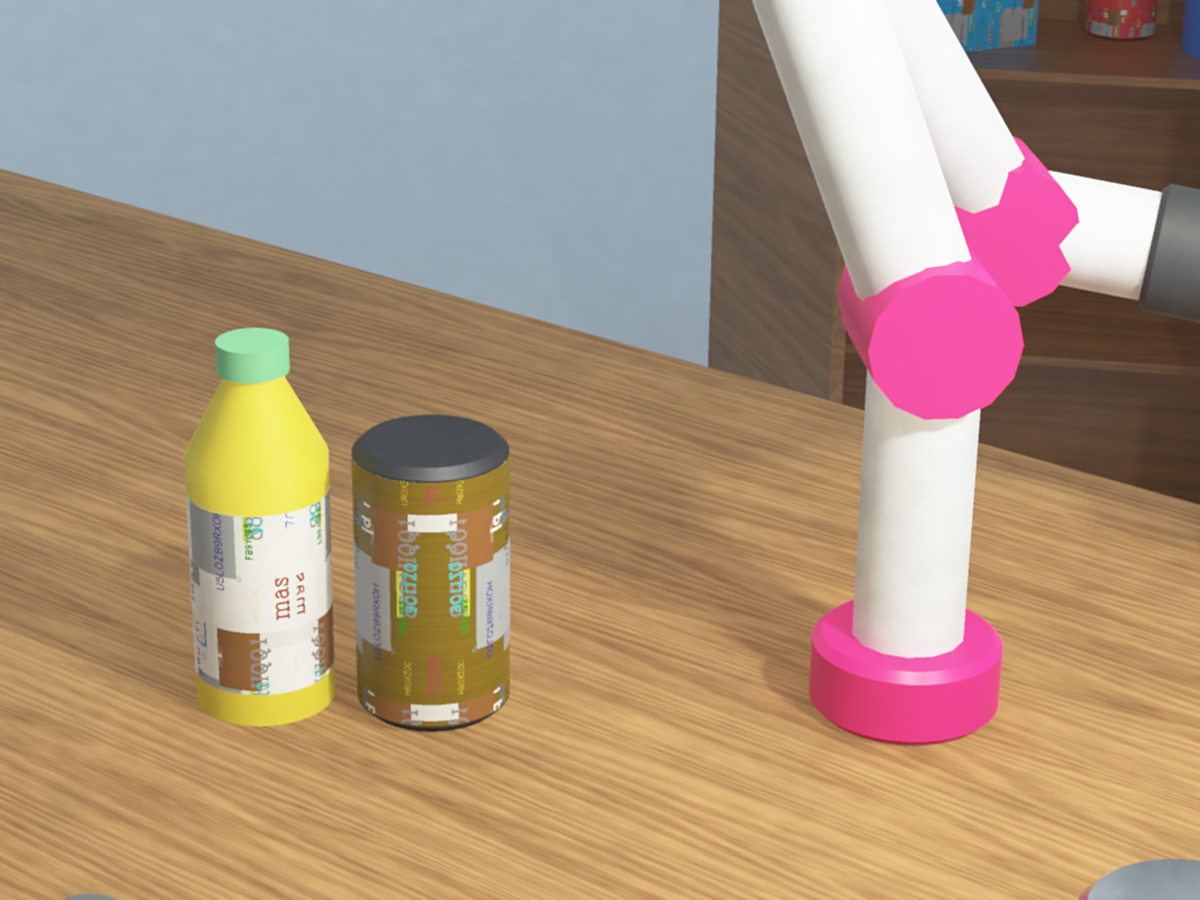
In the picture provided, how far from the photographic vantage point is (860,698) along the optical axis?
1.111 meters

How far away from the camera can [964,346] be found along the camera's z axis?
3.450ft

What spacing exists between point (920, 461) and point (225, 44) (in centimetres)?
430.4

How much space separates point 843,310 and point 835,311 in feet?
4.616

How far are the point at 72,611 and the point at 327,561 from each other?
167 mm

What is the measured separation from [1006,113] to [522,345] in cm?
149.1

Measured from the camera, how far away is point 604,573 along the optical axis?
1.268m

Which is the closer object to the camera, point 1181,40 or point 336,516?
point 336,516

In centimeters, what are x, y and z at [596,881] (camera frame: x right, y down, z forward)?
(-0.1, 16.6, 101.6)

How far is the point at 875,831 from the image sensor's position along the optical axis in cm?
105.2

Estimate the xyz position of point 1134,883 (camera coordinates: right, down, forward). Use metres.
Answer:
(0.193, 0.156, 0.954)

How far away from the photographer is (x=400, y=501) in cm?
107.8

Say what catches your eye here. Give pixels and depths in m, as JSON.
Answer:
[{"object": "can", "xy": [432, 571], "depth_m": 1.089}]

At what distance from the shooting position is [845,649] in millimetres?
1122

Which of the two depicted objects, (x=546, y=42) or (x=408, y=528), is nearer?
(x=408, y=528)

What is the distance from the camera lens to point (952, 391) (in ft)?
3.473

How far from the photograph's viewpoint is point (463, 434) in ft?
3.636

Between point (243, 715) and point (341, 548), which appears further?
point (341, 548)
